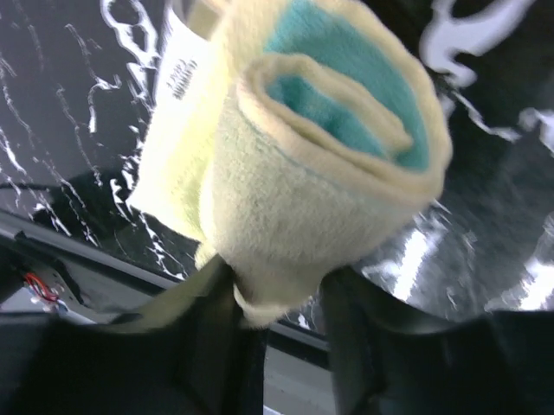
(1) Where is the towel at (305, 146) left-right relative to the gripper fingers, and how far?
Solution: Right 0.008 metres
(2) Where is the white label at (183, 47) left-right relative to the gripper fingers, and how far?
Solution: Left 0.033 metres
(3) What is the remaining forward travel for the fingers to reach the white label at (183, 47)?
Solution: Approx. 0.043 metres
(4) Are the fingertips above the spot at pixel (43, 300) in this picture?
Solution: Yes
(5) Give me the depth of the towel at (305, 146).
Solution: Approx. 0.087 metres
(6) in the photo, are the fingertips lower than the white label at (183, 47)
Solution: Yes
